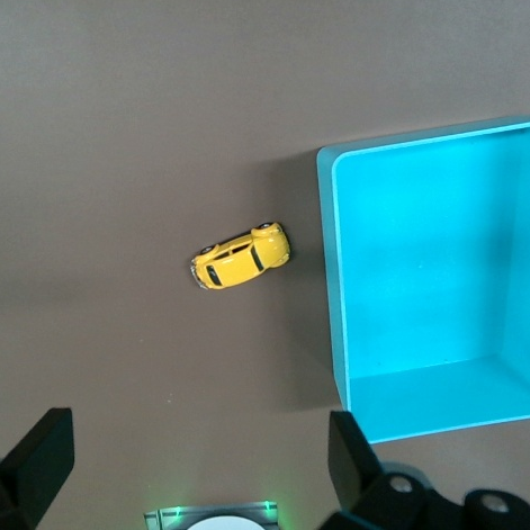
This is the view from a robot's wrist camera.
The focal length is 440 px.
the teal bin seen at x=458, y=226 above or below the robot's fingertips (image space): Above.
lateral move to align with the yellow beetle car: Right by 1.3 centimeters.
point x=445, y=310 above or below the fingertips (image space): Above.
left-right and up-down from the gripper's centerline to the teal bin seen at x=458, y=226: Right by 27.0 centimeters / up by 6.1 centimeters.
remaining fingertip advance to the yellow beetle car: 30.3 centimeters.
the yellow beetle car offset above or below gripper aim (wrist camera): Up by 2.4 centimeters.
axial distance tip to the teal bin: 33.9 centimeters.
